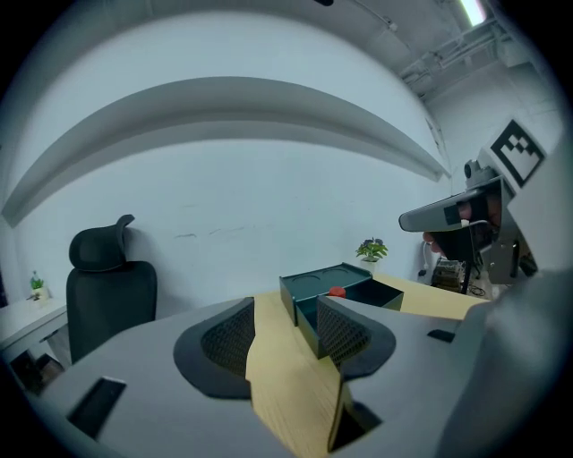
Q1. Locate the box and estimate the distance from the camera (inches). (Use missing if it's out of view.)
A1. (308,304), 11.6 inches

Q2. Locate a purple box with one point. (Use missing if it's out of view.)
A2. missing

